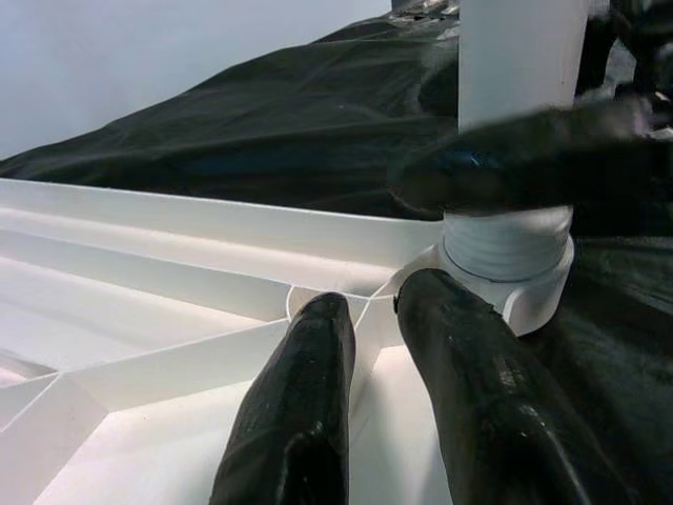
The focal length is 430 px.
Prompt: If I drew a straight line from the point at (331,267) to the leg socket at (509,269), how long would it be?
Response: Approx. 0.091 metres

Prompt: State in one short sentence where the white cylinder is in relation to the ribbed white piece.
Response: The white cylinder is in the round socket at the corner of the ribbed white piece.

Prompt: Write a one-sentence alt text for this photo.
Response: Black gripper fingers reach toward a ribbed white panel with a white cylindrical post at its corner.

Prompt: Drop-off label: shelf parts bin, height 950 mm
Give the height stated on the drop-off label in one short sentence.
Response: The drop-off label states a height of 950 mm.

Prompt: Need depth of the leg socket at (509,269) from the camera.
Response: Approx. 0.142 metres

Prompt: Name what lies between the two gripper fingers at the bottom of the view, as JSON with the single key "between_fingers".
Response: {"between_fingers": "a white rib of the panel"}

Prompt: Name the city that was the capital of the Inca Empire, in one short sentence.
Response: The capital of the Inca Empire was Cusco.

